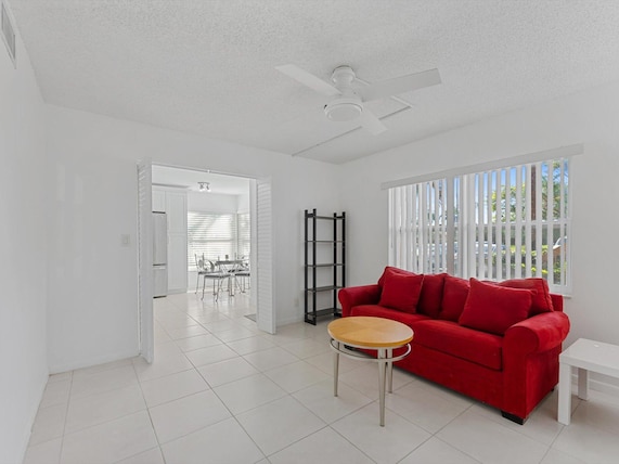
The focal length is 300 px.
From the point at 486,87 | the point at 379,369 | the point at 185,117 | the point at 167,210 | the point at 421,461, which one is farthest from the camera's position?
the point at 167,210

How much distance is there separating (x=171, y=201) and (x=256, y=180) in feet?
10.6

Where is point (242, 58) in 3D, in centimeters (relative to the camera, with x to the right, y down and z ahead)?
(-48, -123, 214)

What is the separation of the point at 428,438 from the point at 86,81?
145 inches

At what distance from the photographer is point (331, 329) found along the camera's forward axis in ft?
7.88

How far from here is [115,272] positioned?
3242 millimetres

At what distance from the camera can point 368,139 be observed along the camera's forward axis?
155 inches

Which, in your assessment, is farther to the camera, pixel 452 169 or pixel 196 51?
pixel 452 169

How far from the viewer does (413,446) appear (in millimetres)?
1896

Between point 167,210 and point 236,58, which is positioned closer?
point 236,58

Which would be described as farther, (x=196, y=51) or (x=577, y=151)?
(x=577, y=151)

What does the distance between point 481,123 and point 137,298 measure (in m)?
4.27

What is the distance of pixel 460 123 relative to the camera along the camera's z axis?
11.1 ft

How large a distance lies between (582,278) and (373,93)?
8.06 ft

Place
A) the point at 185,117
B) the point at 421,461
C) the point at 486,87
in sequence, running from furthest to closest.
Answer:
the point at 185,117 → the point at 486,87 → the point at 421,461

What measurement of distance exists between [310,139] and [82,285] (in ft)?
9.89

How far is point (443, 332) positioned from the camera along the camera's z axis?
2574 mm

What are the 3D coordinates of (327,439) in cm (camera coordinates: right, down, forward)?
(12, 133, 195)

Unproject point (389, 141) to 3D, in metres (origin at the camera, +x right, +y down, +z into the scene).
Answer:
(1.05, -1.20, 4.01)

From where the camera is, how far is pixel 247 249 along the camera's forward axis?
827cm

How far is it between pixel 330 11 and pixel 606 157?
2.62m

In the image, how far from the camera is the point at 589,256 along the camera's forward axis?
8.71 feet

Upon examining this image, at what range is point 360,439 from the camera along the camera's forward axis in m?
1.95
